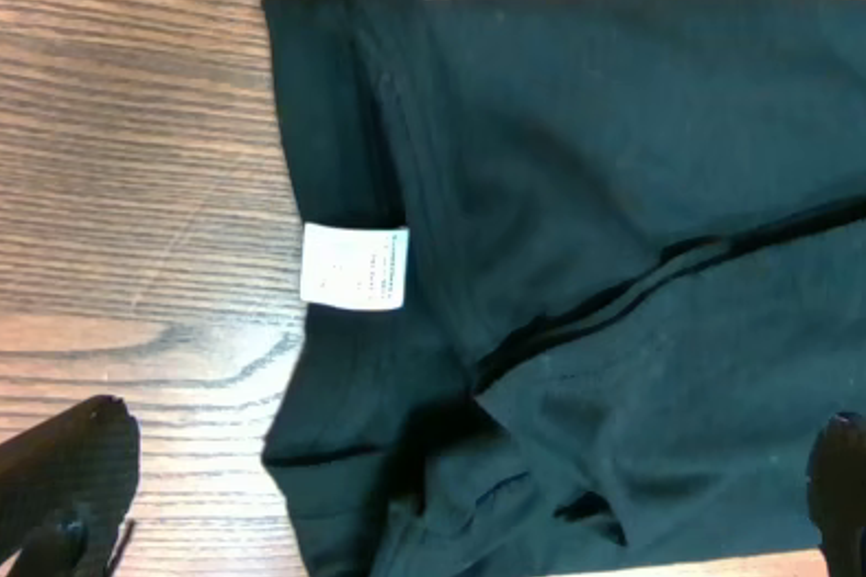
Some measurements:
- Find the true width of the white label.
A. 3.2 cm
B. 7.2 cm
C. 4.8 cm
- A
